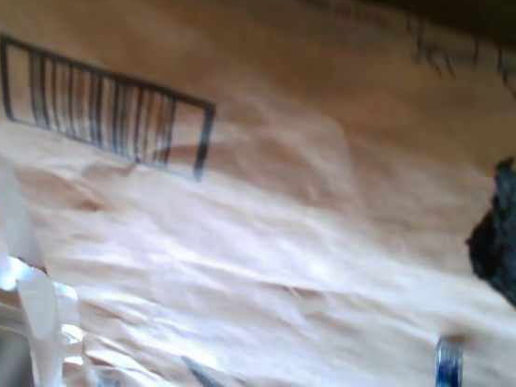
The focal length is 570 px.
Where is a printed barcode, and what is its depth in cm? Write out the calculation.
Position in the image: (105, 110)
Endpoints: (1, 75), (208, 143)
Size in pixels = √((208 - 1)² + (143 - 75)²) = 218 px
Actual size ≈ 7.6 cm
Depth = focal length × actual size / size in pixels = 570 × 7.6 / 218 = 19.9 cm
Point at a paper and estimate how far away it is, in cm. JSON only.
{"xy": [272, 219], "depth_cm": 21.4}
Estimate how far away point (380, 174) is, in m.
0.178
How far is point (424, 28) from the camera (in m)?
0.155
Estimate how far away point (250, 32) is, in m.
0.163
